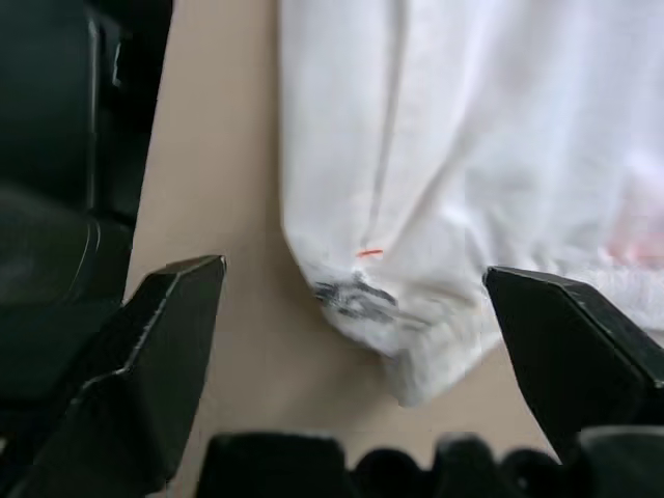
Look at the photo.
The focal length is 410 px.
The surface at 521,349 appears at a camera distance of 86 millimetres.
The surface at 270,117 lies at a distance from the surface at 240,47 of about 23 millimetres.
Comparing the surface at 228,236 with the surface at 63,274, the object at greater depth is the surface at 63,274.
The Euclidean distance from the surface at 228,236 to the surface at 389,49 measures 78 millimetres.
The distance between the camera and the surface at 270,117 comes out to 128 millimetres.
Measured from the camera, the surface at 240,47 is 126 millimetres away.
The surface at 389,49 sits 131 millimetres from the camera.
From the lens, the surface at 28,249 is about 262 millimetres away.
